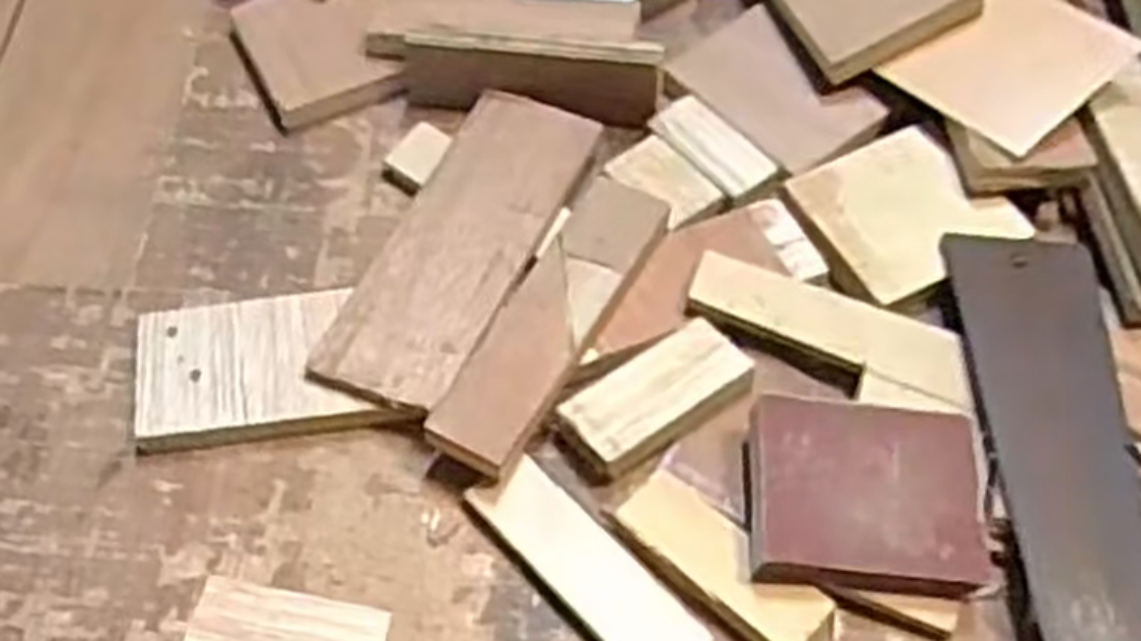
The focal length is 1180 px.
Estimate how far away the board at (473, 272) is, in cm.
62.5
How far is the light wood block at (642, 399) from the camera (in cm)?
57.8
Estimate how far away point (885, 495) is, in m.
0.518
